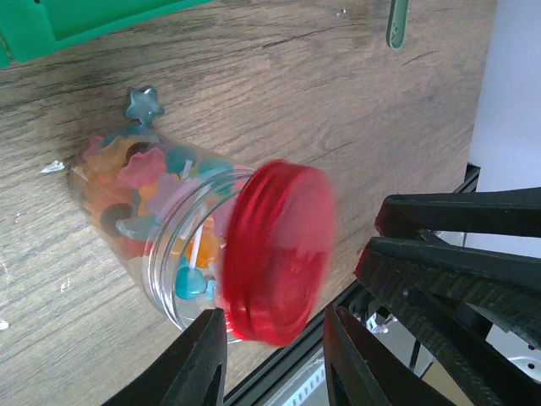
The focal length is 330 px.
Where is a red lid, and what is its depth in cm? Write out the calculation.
Location: (281, 230)
Endpoints: (257, 340), (296, 164)
Size in pixels = sqrt((296 - 257)^2 + (340 - 164)^2) = 180 px
Actual size ≈ 5.7 cm
Distance = focal length * actual size / size in pixels = 330 * 5.7 / 180 = 10.4 cm
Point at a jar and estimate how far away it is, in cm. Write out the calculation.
Location: (177, 209)
Endpoints: (157, 307), (230, 159)
Size in pixels = sqrt((230 - 157)^2 + (307 - 159)^2) = 165 px
Actual size ≈ 6.1 cm
Distance = focal length * actual size / size in pixels = 330 * 6.1 / 165 = 12.2 cm
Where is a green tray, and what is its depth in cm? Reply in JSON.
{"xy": [38, 29], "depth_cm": 11.6}
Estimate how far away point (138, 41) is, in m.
0.177
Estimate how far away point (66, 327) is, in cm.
20.0
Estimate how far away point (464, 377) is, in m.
0.090
